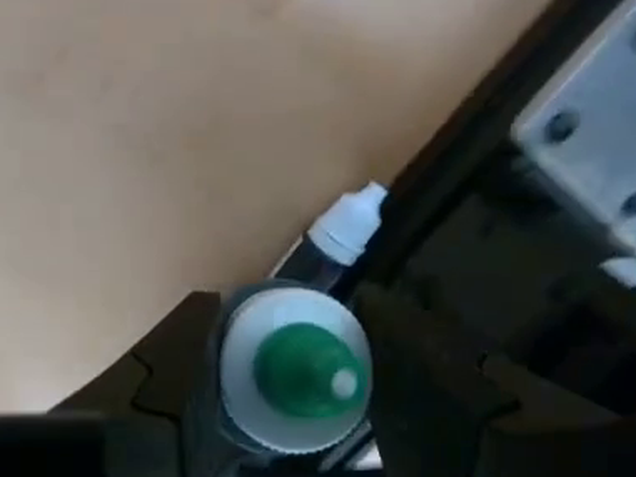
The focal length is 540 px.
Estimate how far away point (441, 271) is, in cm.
14.6
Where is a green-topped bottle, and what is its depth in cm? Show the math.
Pixel: (294, 367)
Edge pixels: (254, 371), (364, 371)
Size in pixels = 364 - 254 = 110 px
True size ≈ 1.7 cm
Distance from the camera = focal length · true size / size in pixels = 540 · 1.7 / 110 = 8.3 cm
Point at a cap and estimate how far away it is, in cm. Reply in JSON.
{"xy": [242, 394], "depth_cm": 8.3}
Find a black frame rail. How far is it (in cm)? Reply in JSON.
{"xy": [421, 190], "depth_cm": 16.6}
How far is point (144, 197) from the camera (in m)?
0.150
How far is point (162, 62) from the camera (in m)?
0.132
